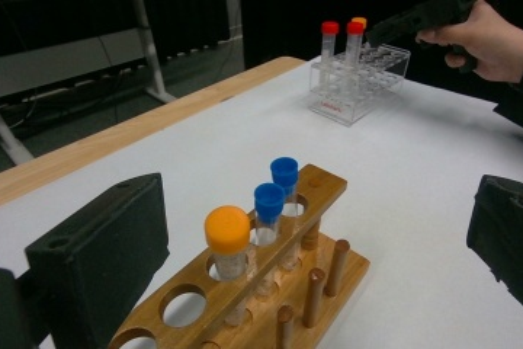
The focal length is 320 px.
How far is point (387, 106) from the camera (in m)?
0.506
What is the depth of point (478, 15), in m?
0.378
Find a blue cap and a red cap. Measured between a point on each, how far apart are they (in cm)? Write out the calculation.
Blue cap: pixel (269, 194), depth ≈ 16.9 cm
Red cap: pixel (329, 25), depth ≈ 41.4 cm
Offset in the image plane ≈ 21.7 cm
Depth offset = 41.4 - 16.9 = 24.5 cm
Total distance = sqrt(offset in the image plane^2 + depth offset^2) = sqrt(21.7^2 + 24.5^2) = 32.7 cm
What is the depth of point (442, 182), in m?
0.365
